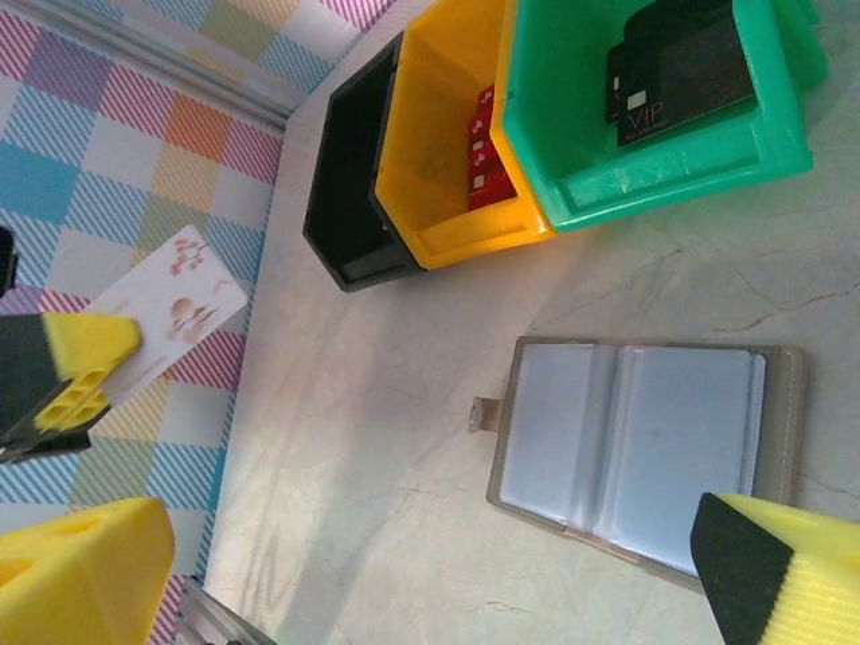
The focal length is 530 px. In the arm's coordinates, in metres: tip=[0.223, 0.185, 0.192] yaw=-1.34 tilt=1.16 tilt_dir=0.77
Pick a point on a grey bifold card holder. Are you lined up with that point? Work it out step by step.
Grey bifold card holder: pixel (616, 433)
Going straight down, the gripper lands at: (804, 547)
Offset right in the picture ≈ -0.064 m
Offset up in the picture ≈ 0.054 m
Picture right, in the arm's axes = (cos(yaw), sin(yaw)) = (cos(-1.34), sin(-1.34)) = (0.229, -0.973)
Picture up, in the arm's axes = (-sin(yaw), cos(yaw)) = (0.973, 0.229)
Move = offset right × picture right + offset up × picture up = -0.064 × (0.229, -0.973) + 0.054 × (0.973, 0.229) = (0.038, 0.075) m
Target = tip + move = (0.223, 0.185) + (0.038, 0.075) = (0.261, 0.260) m
Distance to move = √(0.038² + 0.075²) = 0.084 m
Lined up (within 0.02 m)? 0.084 ≥ 0.02, so no
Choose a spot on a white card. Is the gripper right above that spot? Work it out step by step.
White card: pixel (180, 294)
Going straight down, the gripper lands at: (804, 547)
Offset right in the picture ≈ -0.180 m
Offset up in the picture ≈ 0.119 m
Picture right, in the arm's axes = (cos(yaw), sin(yaw)) = (cos(-1.34), sin(-1.34)) = (0.229, -0.973)
Picture up, in the arm's axes = (-sin(yaw), cos(yaw)) = (0.973, 0.229)
Move = offset right × picture right + offset up × picture up = -0.180 × (0.229, -0.973) + 0.119 × (0.973, 0.229) = (0.075, 0.202) m
Target = tip + move = (0.223, 0.185) + (0.075, 0.202) = (0.298, 0.387) m
Distance to move = √(0.075² + 0.202²) = 0.215 m
Lined up (within 0.02 m)? 0.215 ≥ 0.02, so no
